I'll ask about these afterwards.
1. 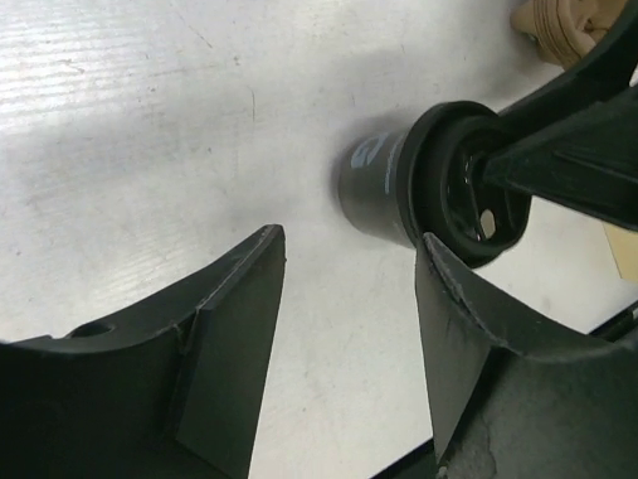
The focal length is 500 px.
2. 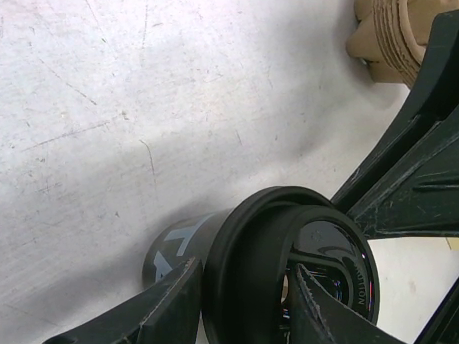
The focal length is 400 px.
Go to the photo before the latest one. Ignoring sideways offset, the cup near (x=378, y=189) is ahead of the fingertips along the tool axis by 8.3 centimetres.
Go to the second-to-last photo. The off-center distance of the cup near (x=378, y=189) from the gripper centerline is 1.1 centimetres to the right.
